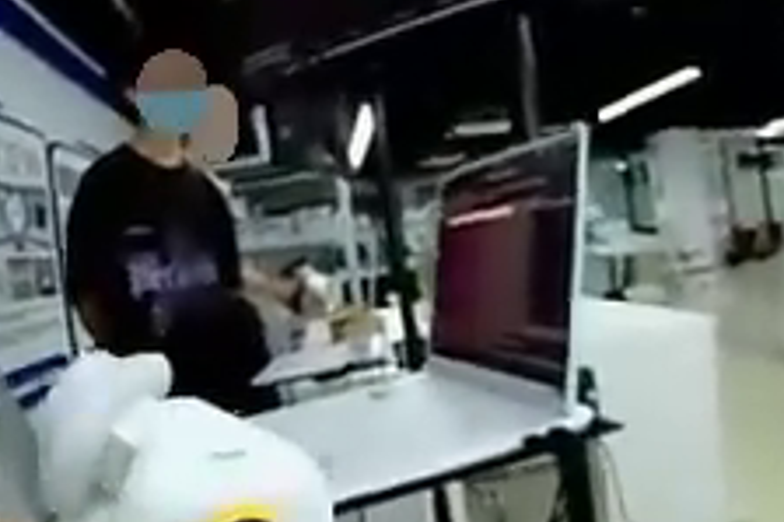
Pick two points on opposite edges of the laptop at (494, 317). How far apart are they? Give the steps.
Real size ≈ 31.3 cm
Opposite edges: (349, 507), (586, 199)
Size in the image = √((586 − 349)² + (507 − 199)²) = 389 px
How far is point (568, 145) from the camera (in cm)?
62.5
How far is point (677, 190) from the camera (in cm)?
550.3
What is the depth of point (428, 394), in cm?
79.9
